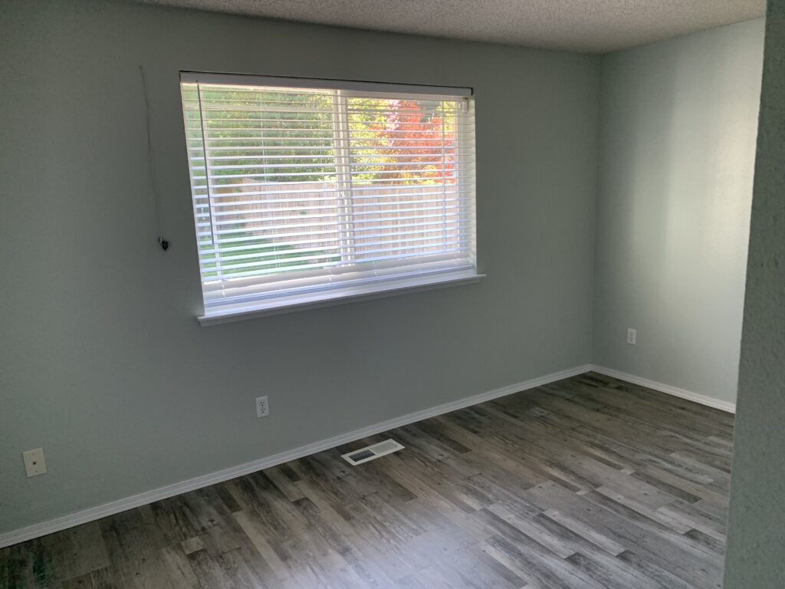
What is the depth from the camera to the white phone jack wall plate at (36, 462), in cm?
242.5
